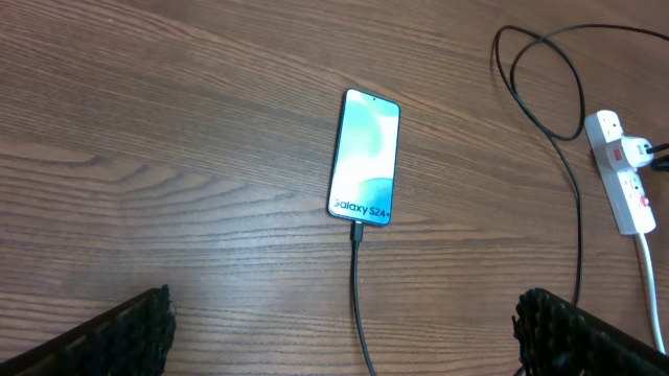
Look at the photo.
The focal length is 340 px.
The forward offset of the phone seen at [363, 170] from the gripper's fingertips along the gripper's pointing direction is 286 millimetres.
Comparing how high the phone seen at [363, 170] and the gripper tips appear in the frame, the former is higher.
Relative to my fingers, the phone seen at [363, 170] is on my right.
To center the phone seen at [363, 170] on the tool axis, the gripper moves 32 millimetres right and 80 millimetres down.
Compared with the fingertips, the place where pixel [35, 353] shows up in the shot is lower.
